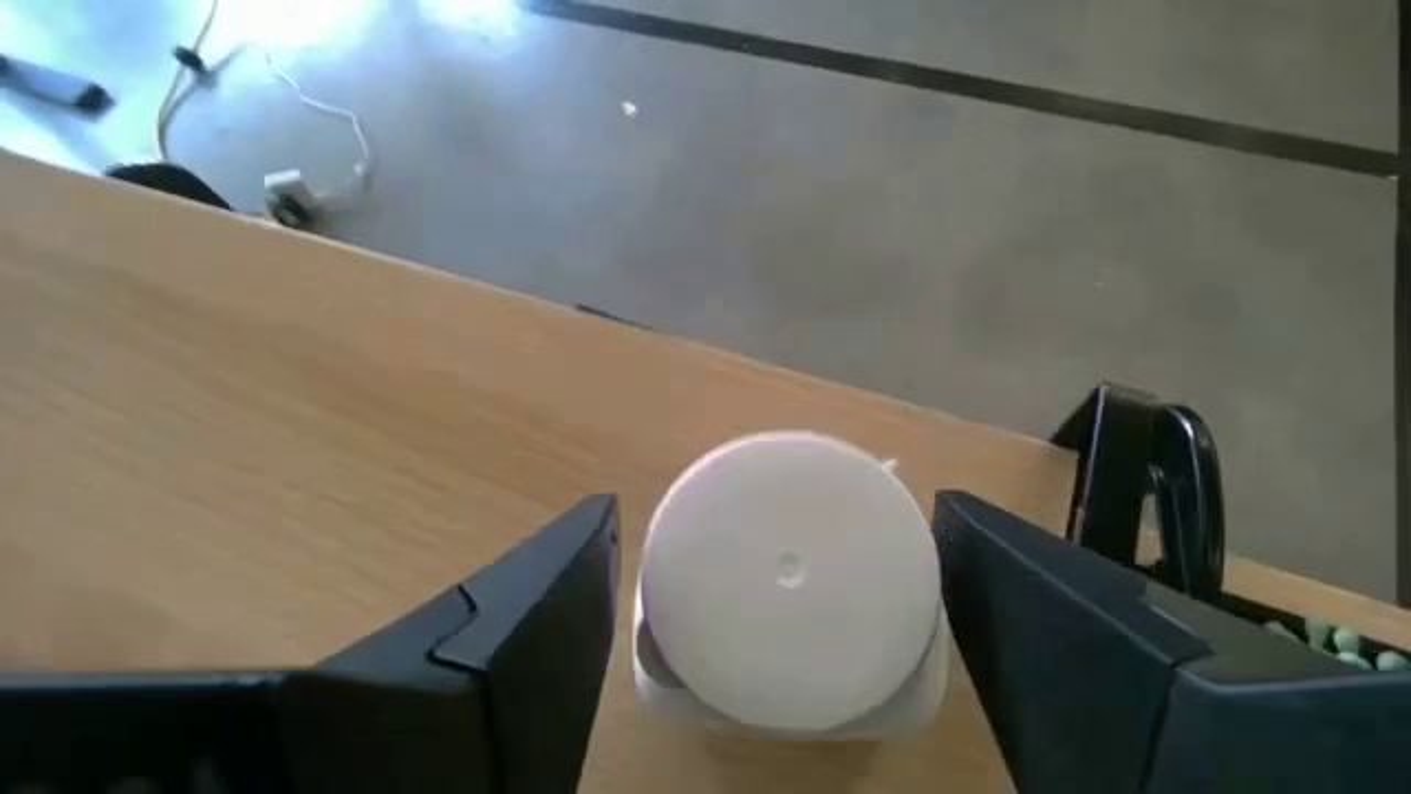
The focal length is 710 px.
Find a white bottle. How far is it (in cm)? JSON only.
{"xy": [790, 636], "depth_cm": 8.6}
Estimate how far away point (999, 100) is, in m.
1.569
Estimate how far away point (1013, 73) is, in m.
1.611
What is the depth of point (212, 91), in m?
1.722
